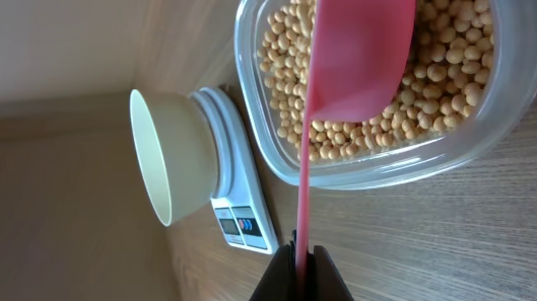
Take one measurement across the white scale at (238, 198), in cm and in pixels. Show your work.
True span ≈ 21.2 cm
Edges: (205, 88), (253, 251)
Apparent span = √((253 − 205)² + (251 − 88)²) = 170 px
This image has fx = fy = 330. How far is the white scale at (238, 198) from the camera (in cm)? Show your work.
Distance from the camera = focal length × true span / apparent span = 330 × 21.2 / 170 = 41.2 cm
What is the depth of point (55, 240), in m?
0.926
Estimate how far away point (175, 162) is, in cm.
33.2
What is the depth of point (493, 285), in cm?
17.4
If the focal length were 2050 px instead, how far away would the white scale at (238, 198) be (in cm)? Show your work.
Distance from the camera = focal length × true span / apparent span = 2050 × 21.2 / 170 = 255.6 cm
